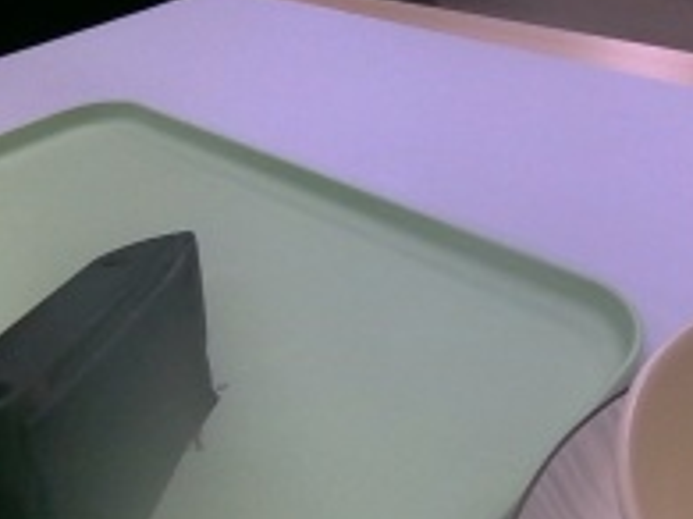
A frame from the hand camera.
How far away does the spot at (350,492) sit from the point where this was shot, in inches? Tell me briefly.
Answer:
The spot at (350,492) lies at roughly 9 in from the camera.
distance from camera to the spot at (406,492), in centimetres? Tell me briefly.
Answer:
Looking through the camera, the spot at (406,492) is about 23 cm away.
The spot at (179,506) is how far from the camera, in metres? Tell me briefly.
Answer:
The distance between the lens and the spot at (179,506) is 0.24 m.
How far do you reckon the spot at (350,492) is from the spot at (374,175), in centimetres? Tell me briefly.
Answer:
From the spot at (350,492) to the spot at (374,175) it is 20 cm.
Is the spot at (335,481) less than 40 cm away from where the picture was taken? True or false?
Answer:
true
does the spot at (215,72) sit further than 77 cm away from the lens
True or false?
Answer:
false
